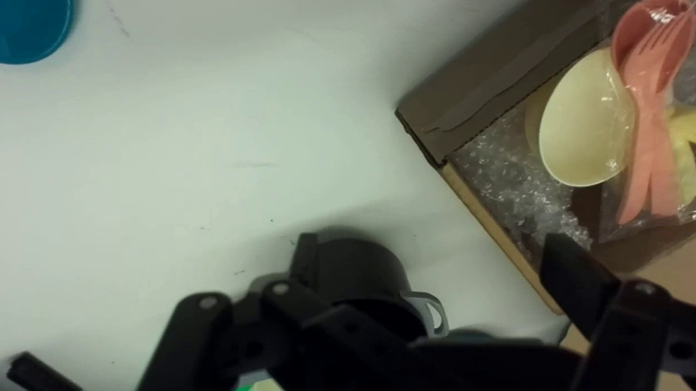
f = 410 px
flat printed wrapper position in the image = not found
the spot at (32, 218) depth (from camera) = 0.342 m
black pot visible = yes
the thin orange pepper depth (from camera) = not visible
